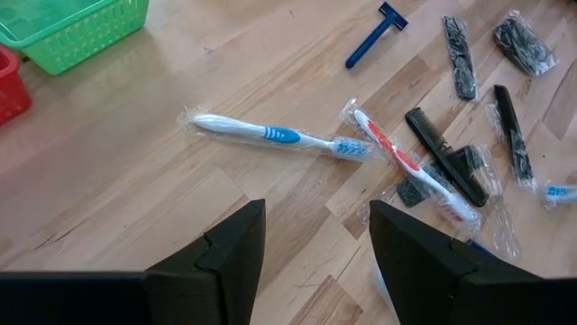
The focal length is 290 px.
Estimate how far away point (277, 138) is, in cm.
26.1
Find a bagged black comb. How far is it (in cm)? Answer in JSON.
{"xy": [455, 168], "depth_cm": 31.7}
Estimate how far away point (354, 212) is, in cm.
27.4
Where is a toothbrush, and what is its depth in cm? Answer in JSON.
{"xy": [347, 148], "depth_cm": 27.1}
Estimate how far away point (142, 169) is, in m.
0.23
